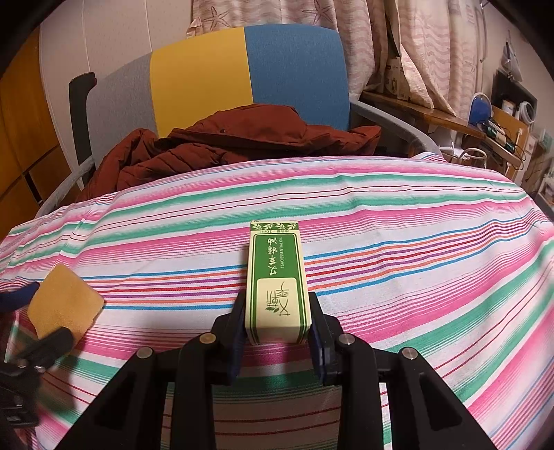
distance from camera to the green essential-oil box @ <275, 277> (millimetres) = 107
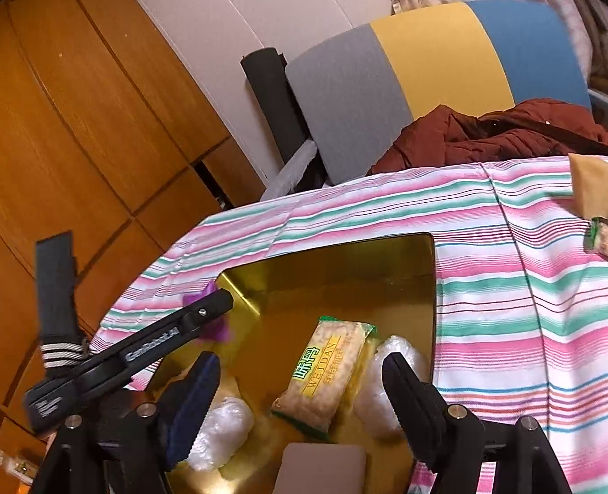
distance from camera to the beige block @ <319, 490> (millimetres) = 115
